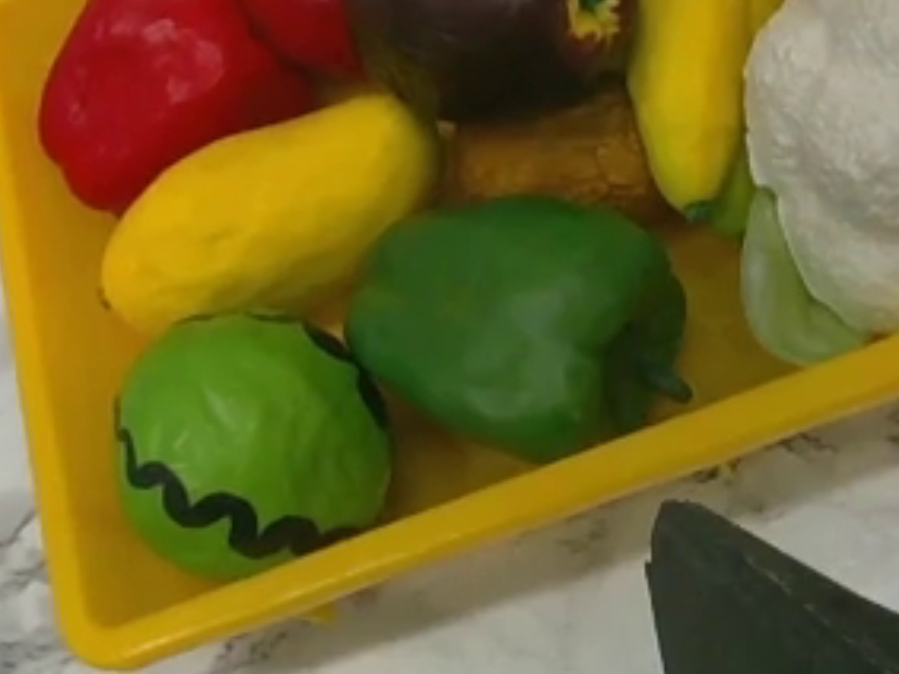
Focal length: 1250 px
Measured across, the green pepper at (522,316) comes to 9.0 cm.
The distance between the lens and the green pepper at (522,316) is 31.4 cm.
